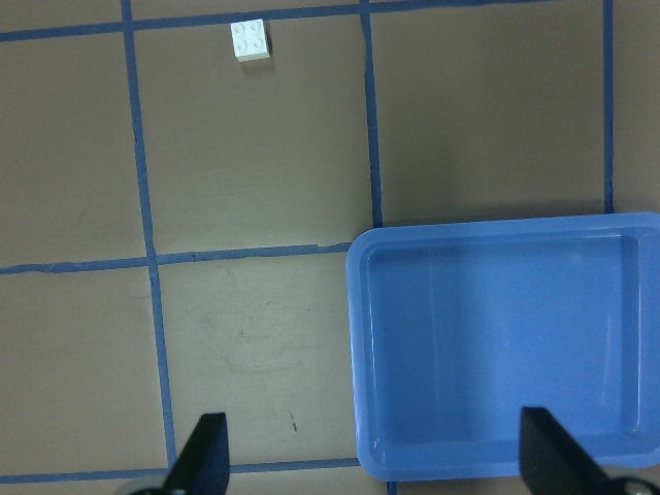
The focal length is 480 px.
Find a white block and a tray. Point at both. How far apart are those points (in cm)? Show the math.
White block: at (249, 35), depth: about 46.4 cm
Tray: at (482, 320), depth: about 50.7 cm
Gap in the image plane: about 37.0 cm
Depth gap = 50.7 - 46.4 = 4.3 cm
Straight-line distance = sqrt(gap in the image plane^2 + depth gap^2) = sqrt(37.0^2 + 4.3^2) = 37.2 cm
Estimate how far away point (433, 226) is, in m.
0.470
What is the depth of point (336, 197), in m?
0.498
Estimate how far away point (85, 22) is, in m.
0.482
